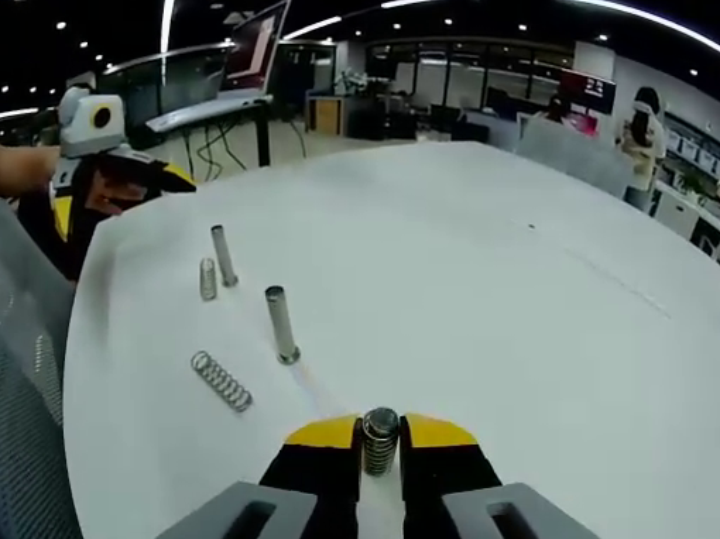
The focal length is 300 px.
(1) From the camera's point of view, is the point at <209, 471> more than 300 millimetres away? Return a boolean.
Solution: false
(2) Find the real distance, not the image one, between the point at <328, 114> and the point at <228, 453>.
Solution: roughly 5126 millimetres
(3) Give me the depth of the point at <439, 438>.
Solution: roughly 83 millimetres
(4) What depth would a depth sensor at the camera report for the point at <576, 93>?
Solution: roughly 2105 millimetres
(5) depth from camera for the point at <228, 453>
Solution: roughly 135 millimetres
